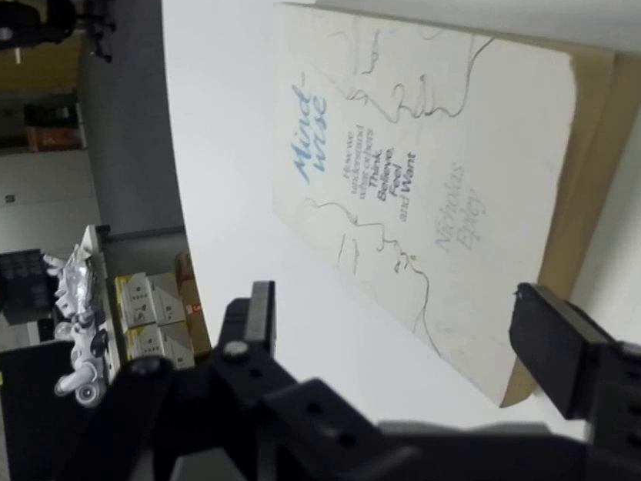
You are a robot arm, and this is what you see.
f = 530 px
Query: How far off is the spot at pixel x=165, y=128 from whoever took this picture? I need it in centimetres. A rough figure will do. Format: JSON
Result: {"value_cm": 344}
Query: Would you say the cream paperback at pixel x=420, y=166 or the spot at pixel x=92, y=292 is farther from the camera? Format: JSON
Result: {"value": "spot at pixel x=92, y=292"}
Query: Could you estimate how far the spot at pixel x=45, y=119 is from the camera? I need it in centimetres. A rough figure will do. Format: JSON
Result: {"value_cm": 617}
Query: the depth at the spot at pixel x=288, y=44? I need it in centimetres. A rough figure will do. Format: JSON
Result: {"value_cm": 34}
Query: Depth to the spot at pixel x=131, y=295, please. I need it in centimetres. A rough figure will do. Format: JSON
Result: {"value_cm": 178}
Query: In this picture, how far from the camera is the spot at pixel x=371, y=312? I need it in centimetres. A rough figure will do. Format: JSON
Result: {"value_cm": 36}
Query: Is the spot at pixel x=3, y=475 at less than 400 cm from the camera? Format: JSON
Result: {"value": true}
